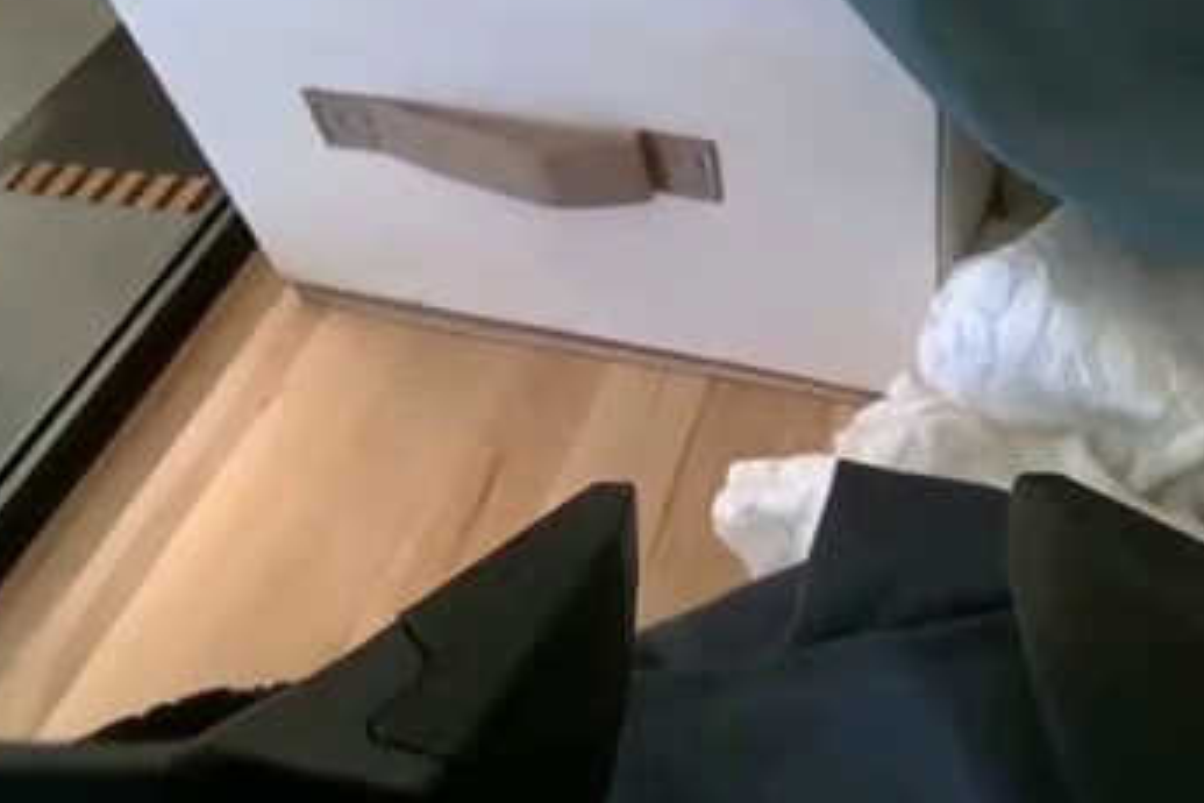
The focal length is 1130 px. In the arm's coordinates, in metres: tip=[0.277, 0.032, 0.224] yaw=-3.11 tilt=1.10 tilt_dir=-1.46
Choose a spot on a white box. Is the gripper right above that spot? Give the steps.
White box: at (490, 78)
Where the gripper would land: below the picture
Error right in the picture ≈ -0.087 m
Error up in the picture ≈ 0.215 m
Picture right, in the arm's axes = (cos(yaw), sin(yaw)) = (cos(-3.11), sin(-3.11)) = (-1.000, -0.032)
Picture up, in the arm's axes = (-sin(yaw), cos(yaw)) = (0.032, -1.000)
Move = error right × picture right + error up × picture up = -0.087 × (-1.000, -0.032) + 0.215 × (0.032, -1.000) = (0.094, -0.212) m
Target = tip + move = (0.277, 0.032) + (0.094, -0.212) = (0.371, -0.180) m
Length of the move = √(0.094² + (-0.212)²) = 0.232 m
Lined up (within 0.02 m)? 0.232 ≥ 0.02, so no
